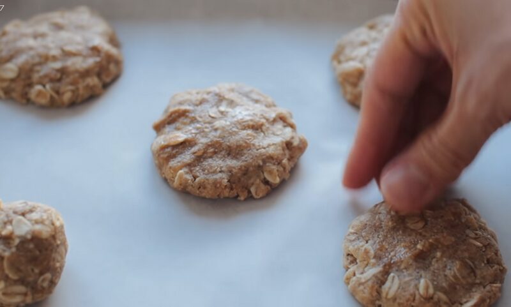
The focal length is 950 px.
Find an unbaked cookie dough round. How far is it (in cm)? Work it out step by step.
Pixel: (225, 142)
Edge pixels: (154, 141), (306, 145)
Span in pixels = √((306 - 154)² + (145 - 141)²) = 152 px
Actual span ≈ 6.0 cm
Depth = focal length × actual span / span in pixels = 950 × 6.0 / 152 = 37.5 cm
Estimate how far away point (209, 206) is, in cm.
37.0
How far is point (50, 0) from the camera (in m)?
0.46
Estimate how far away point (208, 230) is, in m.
0.36
